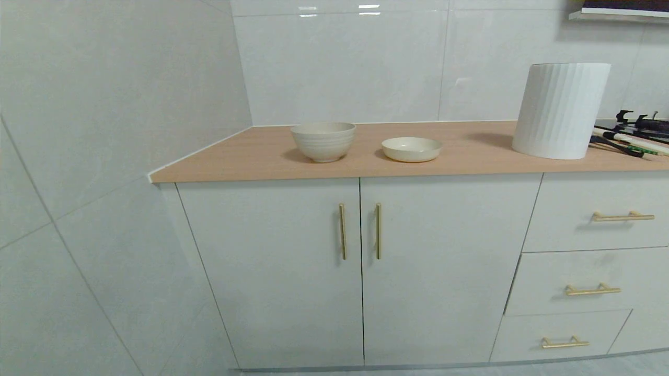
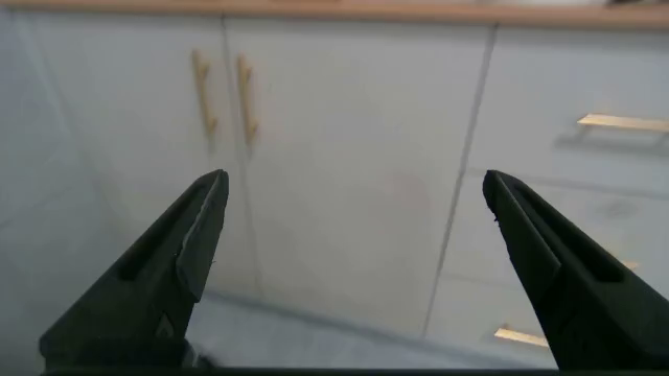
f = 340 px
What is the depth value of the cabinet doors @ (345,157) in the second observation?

25.2 in

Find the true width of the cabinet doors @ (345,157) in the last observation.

16.1 in

